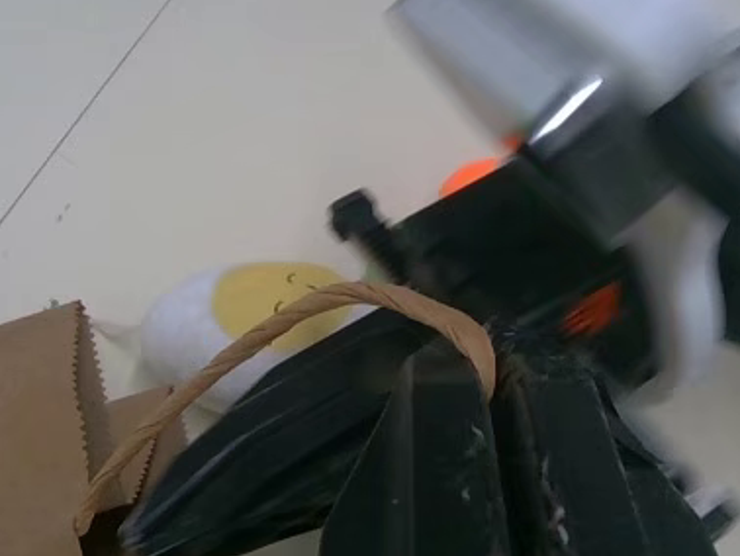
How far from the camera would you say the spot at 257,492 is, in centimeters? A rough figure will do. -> Roughly 11 centimeters.
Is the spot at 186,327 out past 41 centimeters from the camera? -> no
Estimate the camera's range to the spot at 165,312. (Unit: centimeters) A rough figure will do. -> Roughly 27 centimeters.
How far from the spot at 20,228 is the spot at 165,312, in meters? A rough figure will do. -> About 0.12 meters.
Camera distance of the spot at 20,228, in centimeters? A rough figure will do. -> Depth: 35 centimeters.
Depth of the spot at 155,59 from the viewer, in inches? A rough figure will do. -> Approximately 17 inches.
